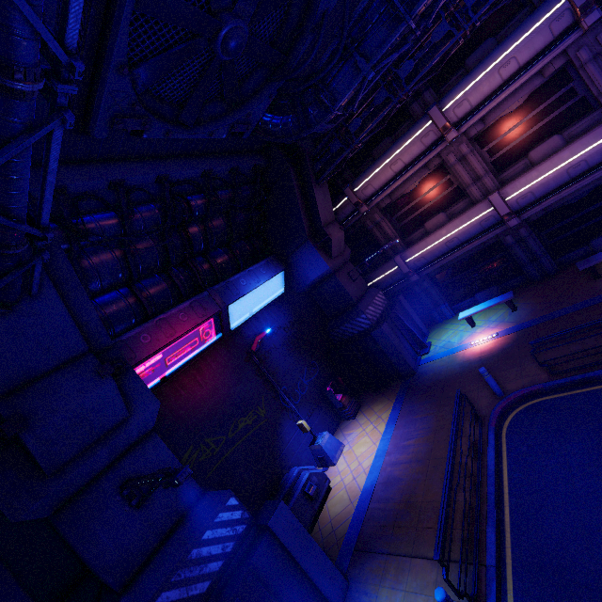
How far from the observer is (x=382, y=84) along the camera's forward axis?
11.5 metres

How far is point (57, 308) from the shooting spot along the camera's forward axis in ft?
19.1

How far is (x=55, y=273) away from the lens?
6.29 metres

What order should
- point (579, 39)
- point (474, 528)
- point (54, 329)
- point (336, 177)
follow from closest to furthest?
point (54, 329), point (474, 528), point (579, 39), point (336, 177)

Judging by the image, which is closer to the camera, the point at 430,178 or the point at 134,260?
the point at 134,260

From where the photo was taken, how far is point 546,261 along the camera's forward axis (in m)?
13.8

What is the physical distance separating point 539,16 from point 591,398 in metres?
12.8

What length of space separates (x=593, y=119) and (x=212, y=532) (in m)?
18.6

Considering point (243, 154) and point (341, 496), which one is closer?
point (341, 496)

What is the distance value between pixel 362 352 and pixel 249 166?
10303mm

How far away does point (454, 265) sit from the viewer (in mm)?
16406

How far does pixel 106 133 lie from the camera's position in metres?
6.02

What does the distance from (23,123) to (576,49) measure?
1666 cm

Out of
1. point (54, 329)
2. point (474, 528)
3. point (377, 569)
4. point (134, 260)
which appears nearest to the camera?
point (54, 329)

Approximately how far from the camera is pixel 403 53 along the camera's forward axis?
432 inches

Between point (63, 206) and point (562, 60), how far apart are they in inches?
685

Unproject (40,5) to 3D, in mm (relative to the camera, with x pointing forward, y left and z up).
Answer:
(2207, 1907, 2169)

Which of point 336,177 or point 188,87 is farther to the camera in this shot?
point 336,177

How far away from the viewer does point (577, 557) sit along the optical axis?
543 cm

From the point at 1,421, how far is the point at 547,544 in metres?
10.5

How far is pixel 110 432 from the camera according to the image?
21.0 ft

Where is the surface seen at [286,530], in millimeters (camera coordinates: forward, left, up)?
(7180, 348, -5463)

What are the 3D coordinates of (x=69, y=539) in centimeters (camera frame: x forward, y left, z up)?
(589, 454, -467)
